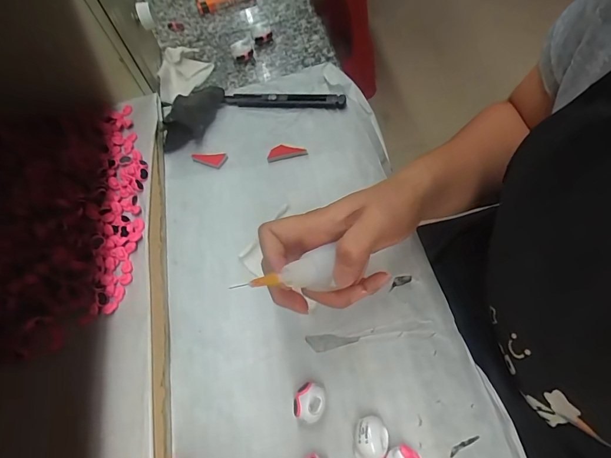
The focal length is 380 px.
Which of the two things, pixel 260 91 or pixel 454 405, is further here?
pixel 260 91

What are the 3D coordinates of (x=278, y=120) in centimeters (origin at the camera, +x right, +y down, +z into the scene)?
(-2.8, -11.4, 39.5)

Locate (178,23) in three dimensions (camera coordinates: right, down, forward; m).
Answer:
(-0.167, -0.271, 0.494)

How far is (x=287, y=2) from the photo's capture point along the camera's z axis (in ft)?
1.65

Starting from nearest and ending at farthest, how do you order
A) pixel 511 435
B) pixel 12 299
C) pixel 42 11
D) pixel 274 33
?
pixel 511 435 → pixel 12 299 → pixel 42 11 → pixel 274 33

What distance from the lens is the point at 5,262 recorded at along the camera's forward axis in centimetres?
30.9

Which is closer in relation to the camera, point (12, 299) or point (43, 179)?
point (12, 299)

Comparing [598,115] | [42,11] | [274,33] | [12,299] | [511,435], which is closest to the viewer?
[598,115]

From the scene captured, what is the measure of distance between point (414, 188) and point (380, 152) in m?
0.14

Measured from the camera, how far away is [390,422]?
259 mm

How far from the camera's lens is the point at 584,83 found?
0.722 feet

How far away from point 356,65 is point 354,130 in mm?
1045

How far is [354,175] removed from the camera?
35.1 cm

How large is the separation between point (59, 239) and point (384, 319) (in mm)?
274

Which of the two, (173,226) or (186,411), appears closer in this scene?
(186,411)

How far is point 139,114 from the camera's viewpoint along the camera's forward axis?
0.39 metres

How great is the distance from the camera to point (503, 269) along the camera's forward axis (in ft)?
0.86

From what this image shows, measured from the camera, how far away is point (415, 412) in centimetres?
25.9

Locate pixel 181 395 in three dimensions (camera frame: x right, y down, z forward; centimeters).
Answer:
(-9.2, 12.3, 27.9)

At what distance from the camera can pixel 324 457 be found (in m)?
0.25

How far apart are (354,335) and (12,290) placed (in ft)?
0.89

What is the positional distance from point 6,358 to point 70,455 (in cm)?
9.2
